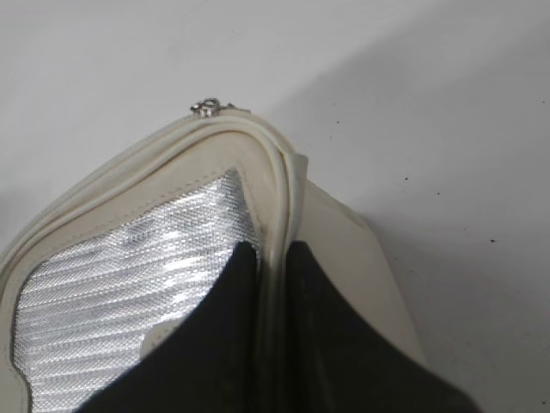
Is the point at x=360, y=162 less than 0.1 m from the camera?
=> Nope.
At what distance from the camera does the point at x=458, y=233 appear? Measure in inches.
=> 8.4 in.
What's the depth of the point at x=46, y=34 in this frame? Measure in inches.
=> 17.2 in.
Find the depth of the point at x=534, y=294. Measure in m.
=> 0.192 m.
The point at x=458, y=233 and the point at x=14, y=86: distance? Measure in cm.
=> 44.8 cm.
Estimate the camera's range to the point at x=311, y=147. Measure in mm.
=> 263 mm.
